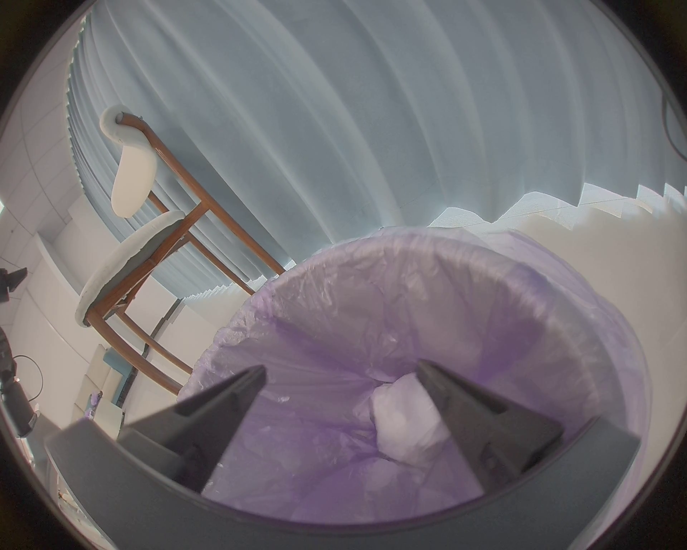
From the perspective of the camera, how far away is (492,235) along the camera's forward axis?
334 millimetres

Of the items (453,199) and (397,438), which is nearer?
(397,438)

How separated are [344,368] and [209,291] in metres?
1.87

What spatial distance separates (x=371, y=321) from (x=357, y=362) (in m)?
0.07

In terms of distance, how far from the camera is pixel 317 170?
0.40 meters

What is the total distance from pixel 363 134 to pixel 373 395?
0.41m

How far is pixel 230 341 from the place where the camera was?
0.13 metres

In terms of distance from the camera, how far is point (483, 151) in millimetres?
226

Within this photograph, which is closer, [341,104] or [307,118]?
[341,104]

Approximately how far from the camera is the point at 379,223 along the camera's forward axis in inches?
20.58

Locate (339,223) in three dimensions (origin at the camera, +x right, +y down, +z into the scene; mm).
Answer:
(-9, -138, 474)

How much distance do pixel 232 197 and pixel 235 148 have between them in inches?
8.29

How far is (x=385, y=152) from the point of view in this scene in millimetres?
309

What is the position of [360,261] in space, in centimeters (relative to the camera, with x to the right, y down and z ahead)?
(1.1, -0.9, 11.0)

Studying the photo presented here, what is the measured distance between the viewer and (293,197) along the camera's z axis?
541mm

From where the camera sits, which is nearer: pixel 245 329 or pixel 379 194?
pixel 245 329

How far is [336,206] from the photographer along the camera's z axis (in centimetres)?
45.4

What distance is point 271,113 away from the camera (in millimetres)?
307

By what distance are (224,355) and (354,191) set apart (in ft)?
1.50

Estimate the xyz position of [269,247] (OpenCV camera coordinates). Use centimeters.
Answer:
(-29.4, -11.2, 70.4)

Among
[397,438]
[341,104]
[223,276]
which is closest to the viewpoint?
[397,438]

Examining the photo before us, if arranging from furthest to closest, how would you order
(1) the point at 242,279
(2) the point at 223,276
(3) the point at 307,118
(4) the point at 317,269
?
(2) the point at 223,276 → (1) the point at 242,279 → (3) the point at 307,118 → (4) the point at 317,269

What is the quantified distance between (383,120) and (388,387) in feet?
1.42
